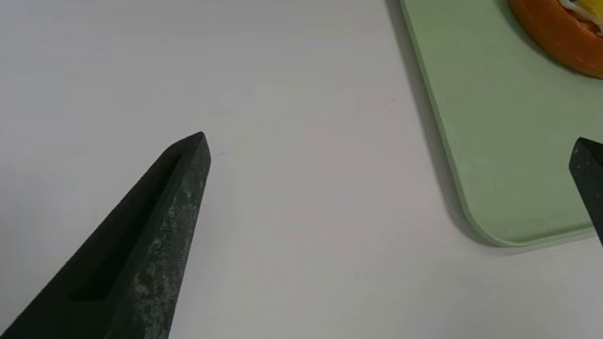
- Estimate how far from the lens the spot at pixel x=510, y=75 is.
A) 35 cm B) 21 cm C) 12 cm D) 60 cm
- A
- Of the spot at pixel x=538, y=190 and the spot at pixel x=5, y=319, which lies nearer to the camera?
A) the spot at pixel x=5, y=319 B) the spot at pixel x=538, y=190
- A
- I'm trying to tell which is farther from the camera, the spot at pixel x=388, y=22 or the spot at pixel x=48, y=181.
A) the spot at pixel x=48, y=181 B) the spot at pixel x=388, y=22
- B
- Depth to the spot at pixel x=79, y=183, please.
A) 29 cm B) 16 cm C) 8 cm
- A
- Estimate how far from the lens the spot at pixel x=160, y=30 is.
A) 51 cm B) 33 cm C) 21 cm
- B
- Estimate the true distance between the spot at pixel x=5, y=319 and the spot at pixel x=79, y=183.
A) 8 cm B) 15 cm
- A
